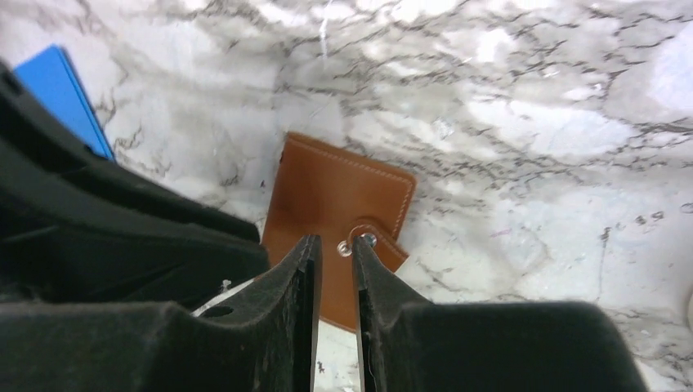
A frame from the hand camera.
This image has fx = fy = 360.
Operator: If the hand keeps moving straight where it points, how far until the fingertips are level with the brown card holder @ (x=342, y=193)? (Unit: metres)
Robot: 0.048 metres.
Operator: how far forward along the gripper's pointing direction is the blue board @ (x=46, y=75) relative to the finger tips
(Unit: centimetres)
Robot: 14.3 centimetres.
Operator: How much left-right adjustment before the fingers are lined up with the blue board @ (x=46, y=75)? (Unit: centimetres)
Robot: Left 20.6 centimetres.
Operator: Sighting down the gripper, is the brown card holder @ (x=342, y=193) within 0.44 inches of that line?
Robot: No.
